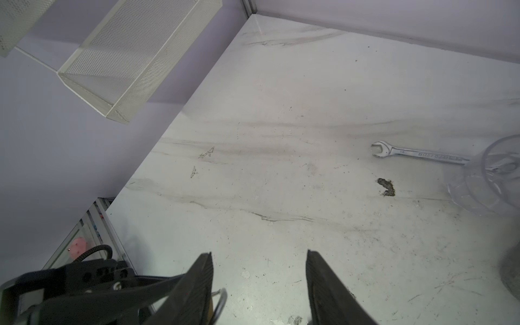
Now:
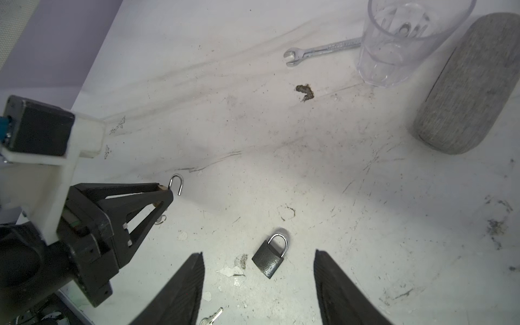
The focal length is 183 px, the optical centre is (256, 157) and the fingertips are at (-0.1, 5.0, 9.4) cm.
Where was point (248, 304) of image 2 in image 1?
out of view
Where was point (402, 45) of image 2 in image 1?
[502, 201]
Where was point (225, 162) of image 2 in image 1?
[296, 223]
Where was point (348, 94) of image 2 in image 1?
[431, 206]
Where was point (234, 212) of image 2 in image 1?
[296, 273]
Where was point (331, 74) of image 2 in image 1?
[417, 179]
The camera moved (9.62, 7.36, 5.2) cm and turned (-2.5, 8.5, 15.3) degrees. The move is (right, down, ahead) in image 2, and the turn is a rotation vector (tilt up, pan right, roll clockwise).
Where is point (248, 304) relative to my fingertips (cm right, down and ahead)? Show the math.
In image 1: out of view, so can't triangulate
Estimated depth ≈ 23.5 cm
Right of the camera ≈ -1.0 cm
Down from the camera ≈ 17.8 cm
Offset = (right, down, depth) − fingertips = (-1.0, 17.8, 23.5) − (-0.1, 5.0, 9.4) = (-0.9, 12.8, 14.1) cm
Between the fingers? no
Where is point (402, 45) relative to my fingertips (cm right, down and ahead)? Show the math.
In image 1: (502, 201)
Lens distortion: small, but non-square pixels can throw off triangulation
Estimated depth ≈ 17.3 cm
Right of the camera ≈ 13.9 cm
Down from the camera ≈ -9.9 cm
Offset = (right, down, depth) − fingertips = (13.9, -9.9, 17.3) − (-0.1, 5.0, 9.4) = (14.0, -14.9, 7.9) cm
Between the fingers? no
